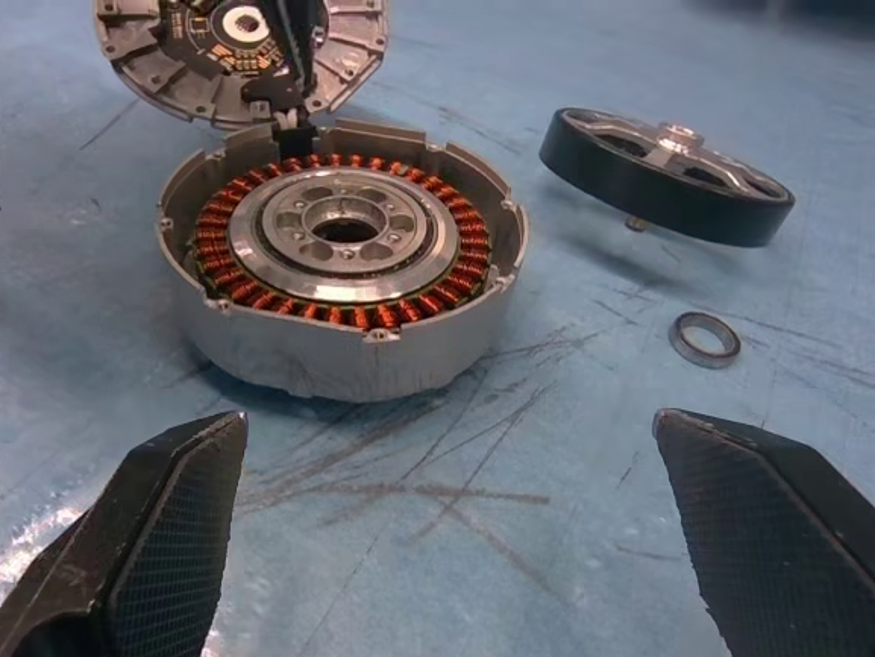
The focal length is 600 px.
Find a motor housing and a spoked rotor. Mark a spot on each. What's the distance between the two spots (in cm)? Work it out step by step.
Motor housing: at (343, 267), depth ≈ 14.7 cm
Spoked rotor: at (664, 176), depth ≈ 17.2 cm
Difference across the image ≈ 9.7 cm
Depth difference = 17.2 − 14.7 = 2.5 cm
Straight-line distance = √(difference across the image² + depth difference²) = √(9.7² + 2.5²) = 10.0 cm
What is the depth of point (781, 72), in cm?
32.5
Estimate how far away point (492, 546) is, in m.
0.133
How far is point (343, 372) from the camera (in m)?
0.133
